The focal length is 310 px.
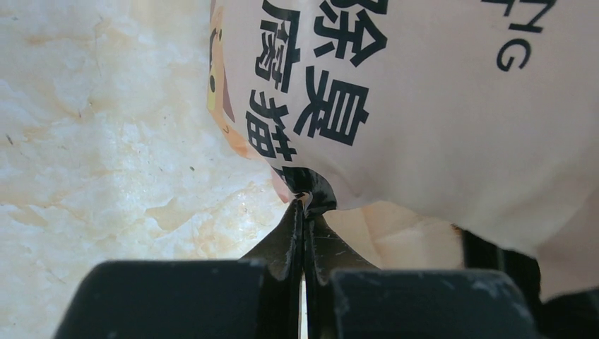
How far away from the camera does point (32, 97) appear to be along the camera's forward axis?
0.238 metres

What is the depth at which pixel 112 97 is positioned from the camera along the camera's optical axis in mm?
249

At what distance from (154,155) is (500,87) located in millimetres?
260

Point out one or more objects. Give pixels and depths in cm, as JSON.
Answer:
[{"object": "bag", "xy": [424, 106], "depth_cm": 9.3}]

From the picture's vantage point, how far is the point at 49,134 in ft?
0.808

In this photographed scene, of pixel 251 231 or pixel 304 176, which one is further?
pixel 251 231

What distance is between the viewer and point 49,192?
0.256 m

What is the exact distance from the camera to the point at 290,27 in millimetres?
101

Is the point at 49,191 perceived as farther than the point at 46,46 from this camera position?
Yes

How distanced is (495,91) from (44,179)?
321mm

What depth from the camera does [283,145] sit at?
119mm

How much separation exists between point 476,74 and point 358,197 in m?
0.057

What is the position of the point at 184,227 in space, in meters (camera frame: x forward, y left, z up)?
(0.285, 0.113, -0.055)

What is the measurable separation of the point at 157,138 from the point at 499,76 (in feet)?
0.836

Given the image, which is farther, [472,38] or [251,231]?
[251,231]

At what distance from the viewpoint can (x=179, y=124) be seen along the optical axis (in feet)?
0.865

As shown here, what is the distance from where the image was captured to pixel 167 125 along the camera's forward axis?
26.2 cm

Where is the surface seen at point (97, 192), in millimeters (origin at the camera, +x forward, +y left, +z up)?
(264, 181, -20)
